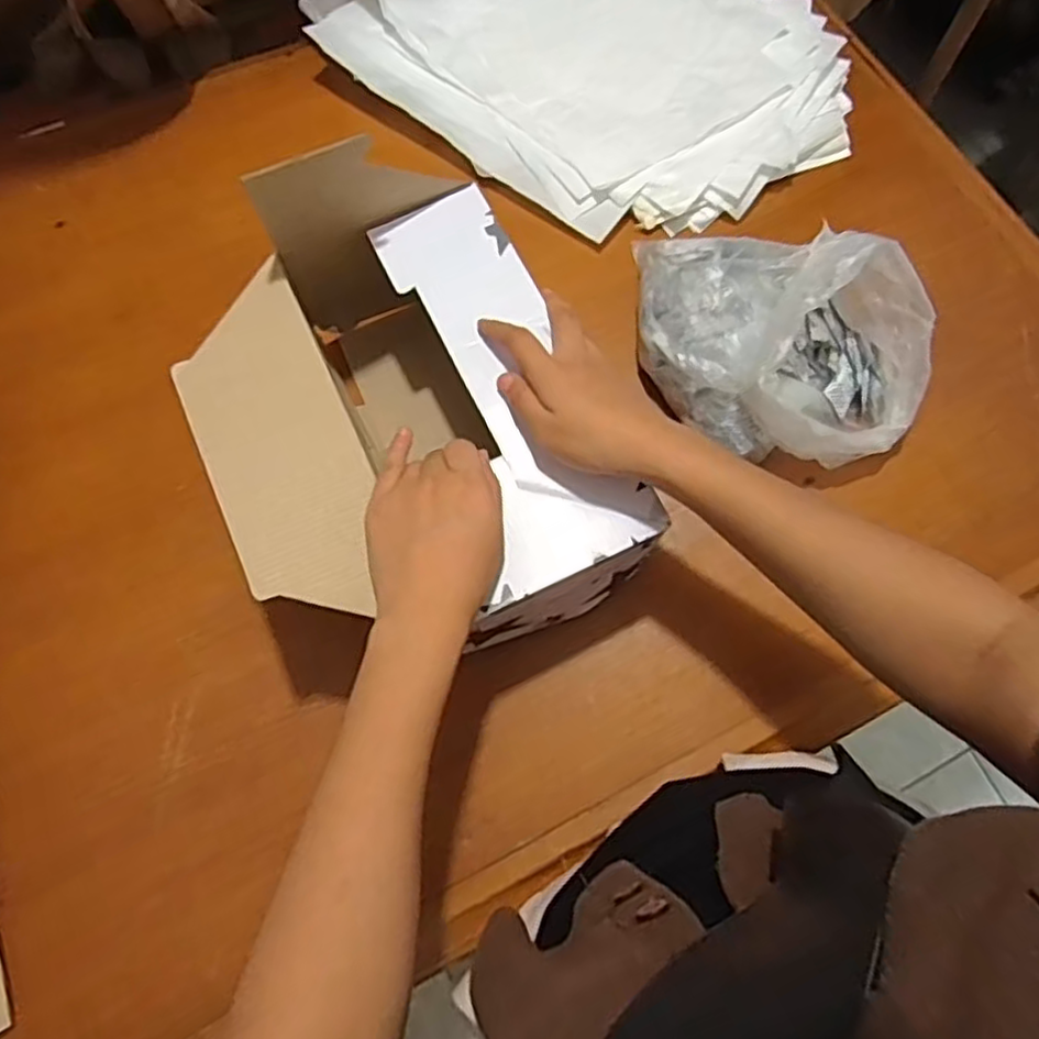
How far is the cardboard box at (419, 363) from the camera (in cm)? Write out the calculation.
Opposite edges: (248, 175), (516, 638)
Physical span ≈ 36.7 cm
Span in the image = √((516 - 248)² + (638 - 175)²) = 535 px
Focal length ≈ 760 px
Depth = focal length × physical span / span in the image = 760 × 36.7 / 535 = 52.1 cm
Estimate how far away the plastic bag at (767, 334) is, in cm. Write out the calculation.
Opposite edges: (636, 343), (933, 343)
Physical span ≈ 22.3 cm
Span in the image = 933 - 636 = 297 px
Depth = focal length × physical span / span in the image = 760 × 22.3 / 297 = 57.1 cm
